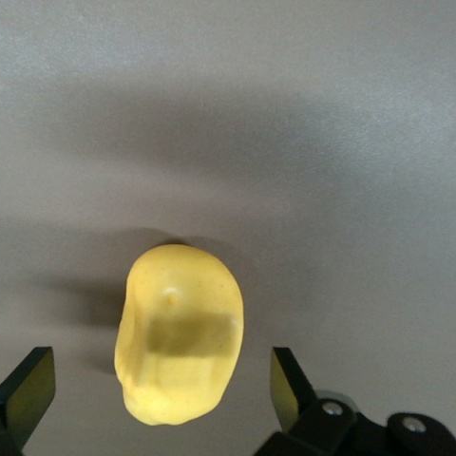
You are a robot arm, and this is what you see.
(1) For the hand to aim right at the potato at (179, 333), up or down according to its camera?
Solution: Up
